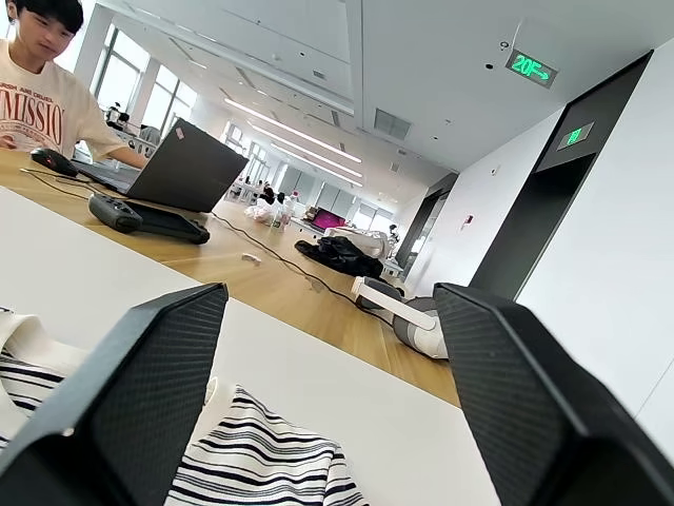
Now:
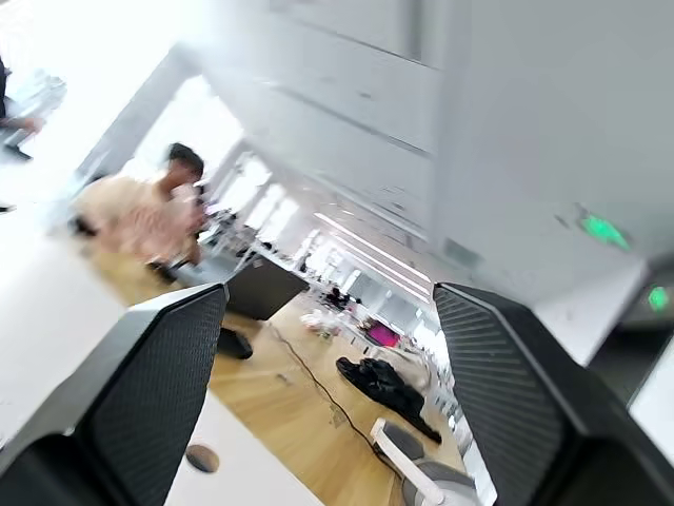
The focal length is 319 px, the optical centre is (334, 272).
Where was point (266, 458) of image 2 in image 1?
[266, 319]
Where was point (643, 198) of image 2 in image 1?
[566, 28]
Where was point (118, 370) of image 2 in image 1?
on the gripper
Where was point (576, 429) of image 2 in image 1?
on the gripper
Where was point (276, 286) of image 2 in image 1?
[211, 165]
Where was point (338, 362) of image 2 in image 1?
[297, 245]
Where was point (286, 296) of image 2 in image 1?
[226, 181]
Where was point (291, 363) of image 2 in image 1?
[252, 247]
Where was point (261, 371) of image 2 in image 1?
[225, 254]
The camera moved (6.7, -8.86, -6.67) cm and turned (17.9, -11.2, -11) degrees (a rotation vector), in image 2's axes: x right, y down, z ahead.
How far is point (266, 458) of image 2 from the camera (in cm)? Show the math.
Same point in image 1: (266, 319)
Lens distortion: small
With the camera's turn undone = (266, 319) rotated by (-17.9, 11.2, 11) degrees = (308, 417)
Shift in x = 308 - 266 = 42 px
Pixels from centre = 308 - 334 = -26 px
Depth = (focal length * move right - pixels from centre * move ahead) / shift = (319 * 6.7 - (-26) * (-6.67)) / 42 = (2137.3 - 173.42) / 42 = 1963.88 / 42 = 46.8 cm
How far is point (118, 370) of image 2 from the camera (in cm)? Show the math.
Same point in image 1: it moves with the camera, so can't triangulate
Depth ~ 5.9 cm
